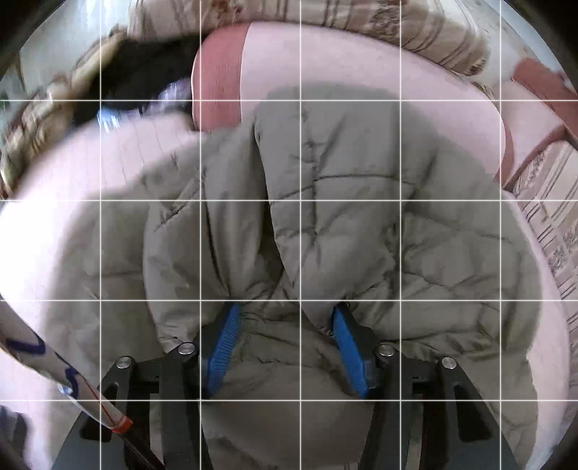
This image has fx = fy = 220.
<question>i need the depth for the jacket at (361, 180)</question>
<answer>Maybe 8.9 centimeters.</answer>
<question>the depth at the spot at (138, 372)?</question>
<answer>The spot at (138, 372) sits about 5.9 centimeters away.</answer>
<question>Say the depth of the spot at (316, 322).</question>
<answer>Looks like 11.0 centimeters.</answer>
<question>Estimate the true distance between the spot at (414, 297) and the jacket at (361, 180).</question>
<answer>Roughly 7.0 centimeters.</answer>
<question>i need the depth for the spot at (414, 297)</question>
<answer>I'd say 10.6 centimeters.</answer>
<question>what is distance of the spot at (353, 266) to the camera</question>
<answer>9.8 centimeters, roughly.</answer>
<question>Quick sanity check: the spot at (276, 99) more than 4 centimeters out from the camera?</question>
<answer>Yes.</answer>
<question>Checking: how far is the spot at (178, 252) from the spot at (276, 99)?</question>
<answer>My estimate is 9.2 centimeters.</answer>
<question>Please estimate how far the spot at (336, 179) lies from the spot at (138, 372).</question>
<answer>I'd say 11.2 centimeters.</answer>
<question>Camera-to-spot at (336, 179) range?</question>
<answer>Roughly 9.1 centimeters from the viewpoint.</answer>
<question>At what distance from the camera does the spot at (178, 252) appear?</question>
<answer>10.3 centimeters or so.</answer>
